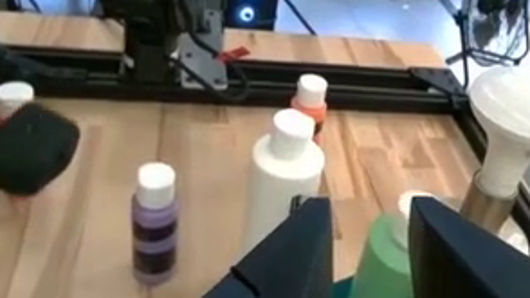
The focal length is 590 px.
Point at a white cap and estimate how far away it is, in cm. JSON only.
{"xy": [155, 174], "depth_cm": 40.8}
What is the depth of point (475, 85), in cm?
45.9
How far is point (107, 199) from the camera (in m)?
0.514
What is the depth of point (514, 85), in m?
0.453
